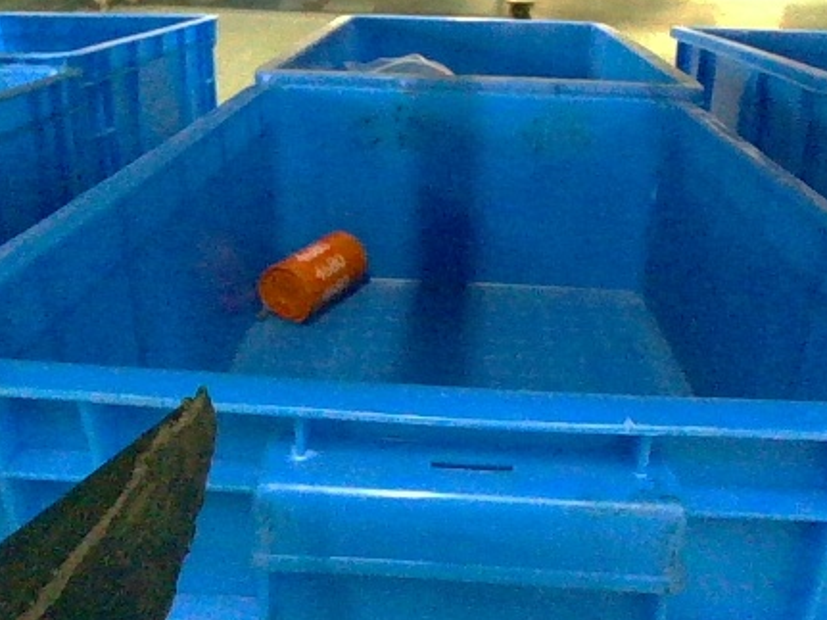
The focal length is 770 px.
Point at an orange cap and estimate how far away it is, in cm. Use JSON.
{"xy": [304, 283], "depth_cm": 54.3}
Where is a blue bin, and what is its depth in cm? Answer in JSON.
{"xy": [540, 465], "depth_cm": 18.8}
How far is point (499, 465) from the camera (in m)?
0.188
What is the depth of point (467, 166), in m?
0.591
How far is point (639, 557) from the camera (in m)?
0.191
